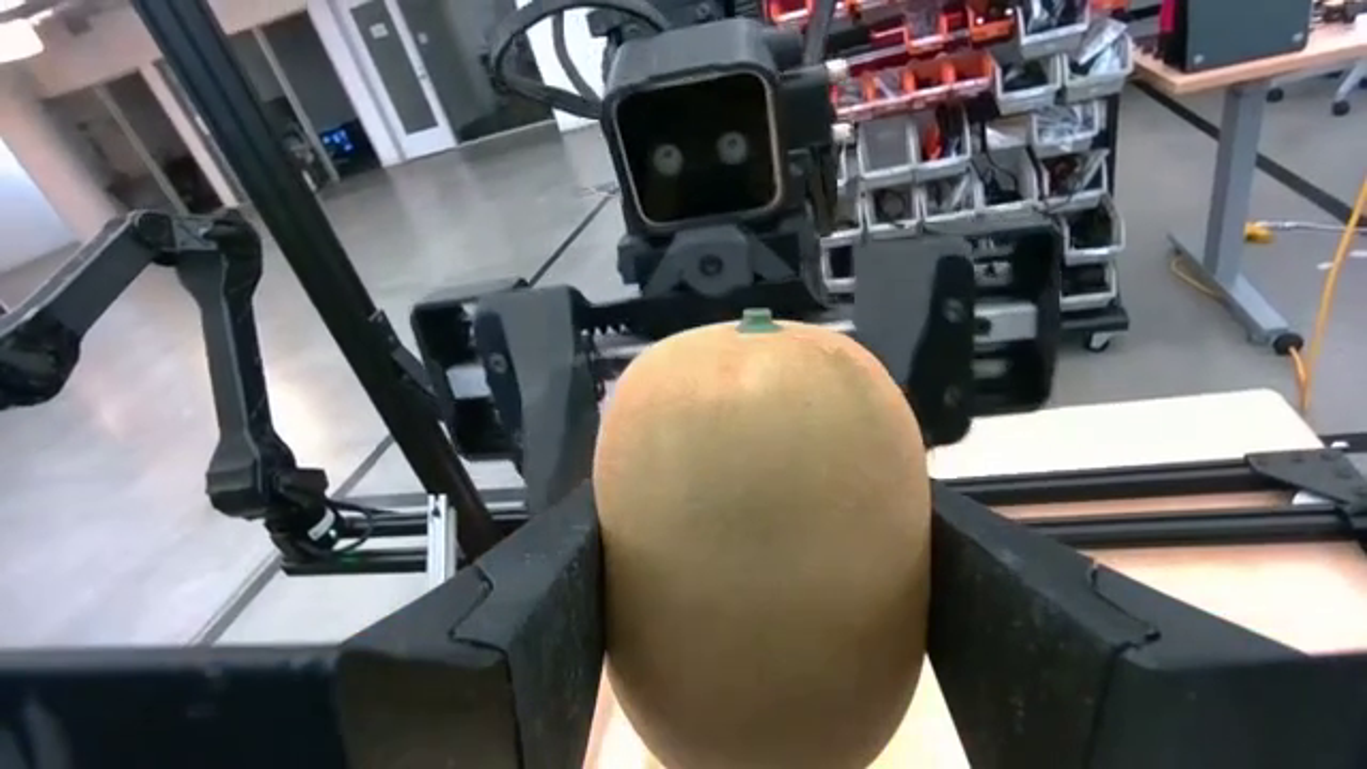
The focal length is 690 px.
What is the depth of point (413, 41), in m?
5.359
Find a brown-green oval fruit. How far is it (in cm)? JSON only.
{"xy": [761, 488], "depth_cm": 8.1}
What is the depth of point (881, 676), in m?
0.084
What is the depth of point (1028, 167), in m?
1.939
